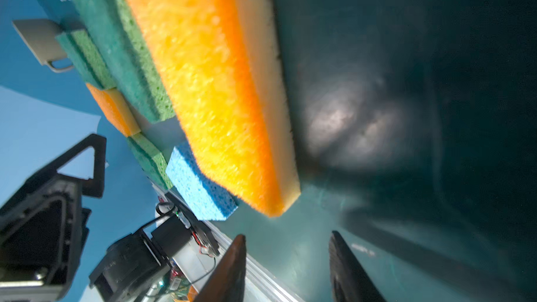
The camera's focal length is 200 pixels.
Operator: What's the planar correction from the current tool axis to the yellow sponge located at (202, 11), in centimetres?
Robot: left: 2.5 centimetres; up: 9.3 centimetres
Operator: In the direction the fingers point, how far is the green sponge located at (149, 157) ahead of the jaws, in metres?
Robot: roughly 0.187 metres
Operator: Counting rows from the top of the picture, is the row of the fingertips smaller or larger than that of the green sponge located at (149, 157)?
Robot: larger
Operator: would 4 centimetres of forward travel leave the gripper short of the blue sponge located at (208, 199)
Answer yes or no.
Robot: yes
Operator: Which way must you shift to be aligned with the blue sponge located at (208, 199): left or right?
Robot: left
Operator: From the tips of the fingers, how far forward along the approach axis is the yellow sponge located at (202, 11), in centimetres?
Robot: roughly 0.7 centimetres
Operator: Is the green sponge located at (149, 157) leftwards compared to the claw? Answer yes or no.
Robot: yes
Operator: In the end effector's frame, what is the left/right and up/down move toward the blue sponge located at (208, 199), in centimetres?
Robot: left: 6.8 centimetres; down: 4.0 centimetres
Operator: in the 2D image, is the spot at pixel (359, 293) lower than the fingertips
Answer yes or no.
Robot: yes
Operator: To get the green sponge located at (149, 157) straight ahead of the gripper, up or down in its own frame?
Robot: down
